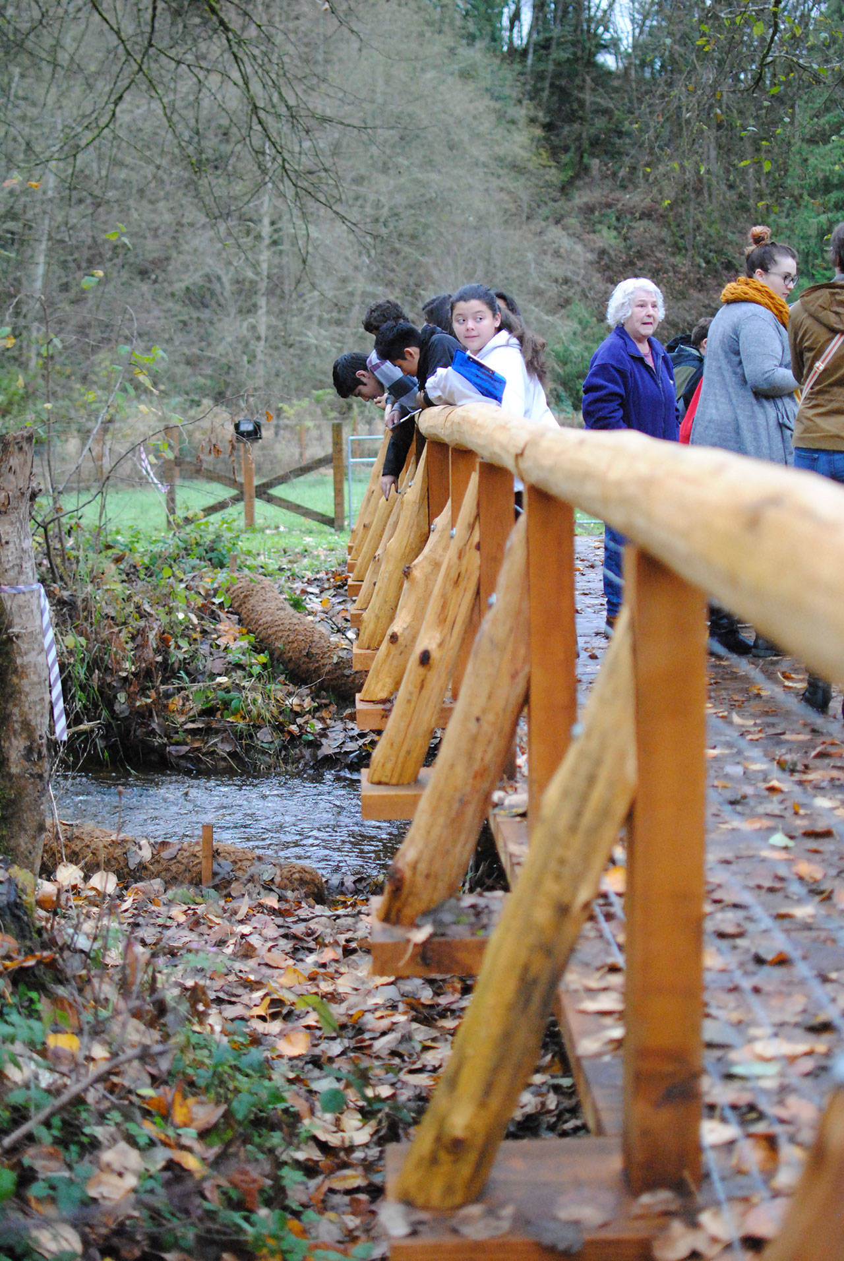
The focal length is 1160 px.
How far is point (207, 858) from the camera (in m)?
5.133
